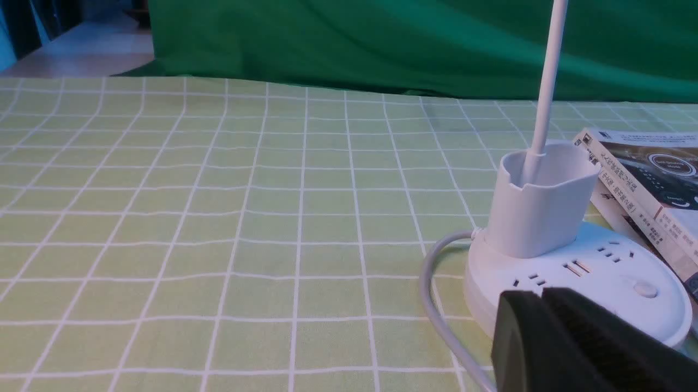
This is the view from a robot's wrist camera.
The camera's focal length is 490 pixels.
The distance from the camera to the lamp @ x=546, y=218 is 31.0 cm.
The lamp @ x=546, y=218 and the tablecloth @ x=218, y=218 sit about 25.1 cm from each other.
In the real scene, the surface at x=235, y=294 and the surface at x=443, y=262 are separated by 15.1 cm, point to point.
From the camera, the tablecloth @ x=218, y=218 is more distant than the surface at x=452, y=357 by 11.2 cm.
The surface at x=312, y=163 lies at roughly 49.2 cm from the camera.
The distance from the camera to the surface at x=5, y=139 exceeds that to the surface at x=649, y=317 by 23.2 cm.
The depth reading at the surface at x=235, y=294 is 33.4 cm.
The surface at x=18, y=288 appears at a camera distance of 33.3 cm.
